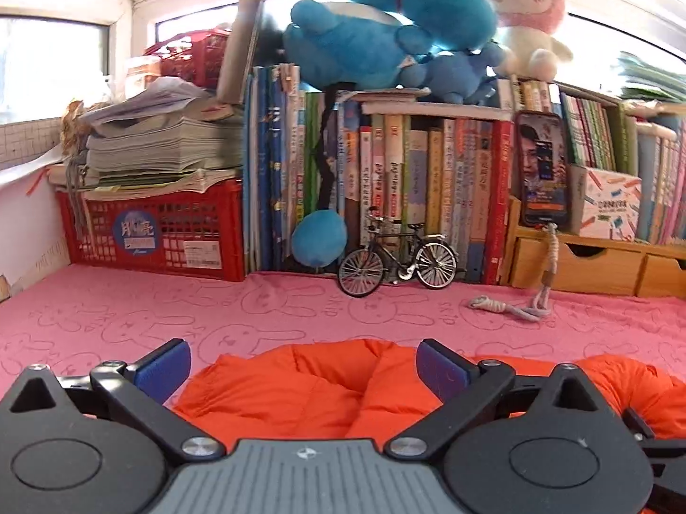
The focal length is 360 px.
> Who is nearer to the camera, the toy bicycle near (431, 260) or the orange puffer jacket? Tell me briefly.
The orange puffer jacket, it seems.
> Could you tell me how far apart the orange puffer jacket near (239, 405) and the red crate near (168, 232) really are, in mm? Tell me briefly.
373 millimeters or so.
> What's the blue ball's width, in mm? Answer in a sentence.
My estimate is 76 millimeters.
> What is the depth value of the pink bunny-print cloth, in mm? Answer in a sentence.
The camera is 379 millimeters from the pink bunny-print cloth.
